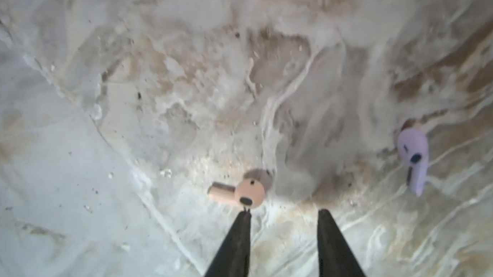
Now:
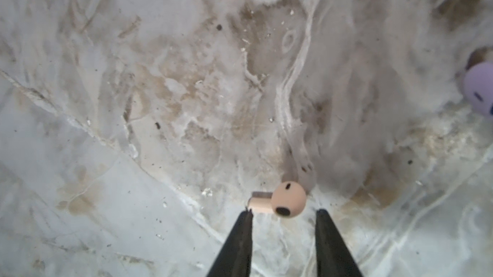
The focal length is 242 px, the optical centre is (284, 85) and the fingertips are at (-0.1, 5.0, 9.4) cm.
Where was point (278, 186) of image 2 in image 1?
[242, 181]
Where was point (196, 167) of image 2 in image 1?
[164, 146]
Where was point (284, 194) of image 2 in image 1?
[249, 189]
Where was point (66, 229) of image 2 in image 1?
out of view
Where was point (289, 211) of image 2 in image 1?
[252, 202]
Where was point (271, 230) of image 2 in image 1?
[218, 221]
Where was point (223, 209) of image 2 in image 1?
[176, 192]
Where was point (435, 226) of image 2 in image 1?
[353, 238]
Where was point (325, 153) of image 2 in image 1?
[290, 163]
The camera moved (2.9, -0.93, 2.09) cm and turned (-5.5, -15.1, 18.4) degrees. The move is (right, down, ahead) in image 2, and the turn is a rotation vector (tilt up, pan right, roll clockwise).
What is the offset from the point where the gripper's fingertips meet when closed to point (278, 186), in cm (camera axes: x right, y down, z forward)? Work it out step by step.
Same point in image 1: (242, 181)
Lens distortion: small
Corrected for the turn = (242, 181) rotated by (5.5, 15.1, -18.4) degrees = (333, 154)
Disparity in x = 333 - 278 = 55 px
Pixels from centre = 333 - 284 = 49 px
Depth = (focal length * move right - pixels from centre * move ahead) / disparity = (242 * 2.9 - 49 * 2.09) / 55 = (701.8 - 102.41) / 55 = 599.39 / 55 = 10.9 cm
Right of the camera: about -0.3 cm
Down from the camera: about 4.3 cm
Offset = (right, down, depth) - fingertips = (-0.3, 4.3, 10.9) - (-0.1, 5.0, 9.4) = (-0.2, -0.7, 1.5) cm
Would closing now pinch that exact spot? no
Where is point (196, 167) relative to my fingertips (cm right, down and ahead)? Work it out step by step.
Same point in image 1: (164, 146)
Lens distortion: small
Corrected for the turn = (164, 146) rotated by (5.5, 15.1, -18.4) degrees = (255, 140)
Disparity in x = 255 - 196 = 59 px
Pixels from centre = 255 - 284 = -29 px
Depth = (focal length * move right - pixels from centre * move ahead) / disparity = (242 * 2.9 - (-29) * 2.09) / 59 = (701.8 - (-60.61)) / 59 = 762.41 / 59 = 12.9 cm
Right of the camera: about -4.7 cm
Down from the camera: about 4.1 cm
Offset = (right, down, depth) - fingertips = (-4.7, 4.1, 12.9) - (-0.1, 5.0, 9.4) = (-4.6, -0.9, 3.5) cm
Would closing now pinch that exact spot? no
